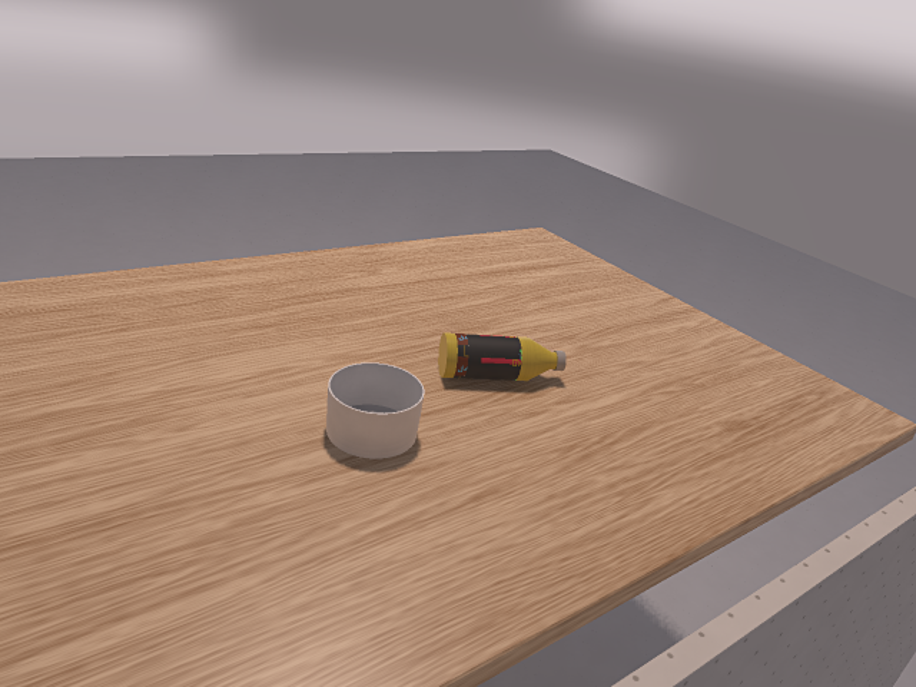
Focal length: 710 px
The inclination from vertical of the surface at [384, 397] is 3°.
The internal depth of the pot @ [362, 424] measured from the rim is 0.062 m.
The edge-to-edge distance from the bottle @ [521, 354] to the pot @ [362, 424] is 0.098 m.
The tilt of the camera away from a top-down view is 62°.
